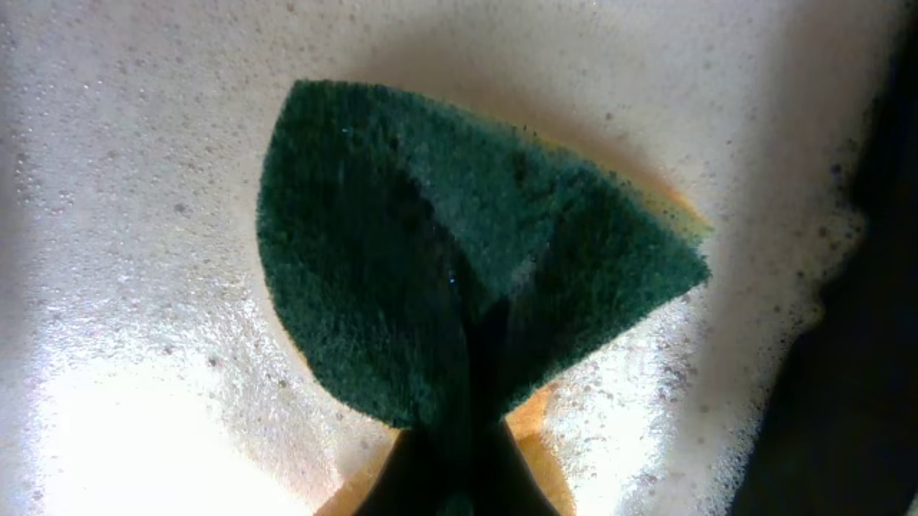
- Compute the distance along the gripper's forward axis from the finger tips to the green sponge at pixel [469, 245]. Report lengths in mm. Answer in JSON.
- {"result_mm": 9}
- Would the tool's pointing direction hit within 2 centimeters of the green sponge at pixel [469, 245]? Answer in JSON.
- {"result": false}
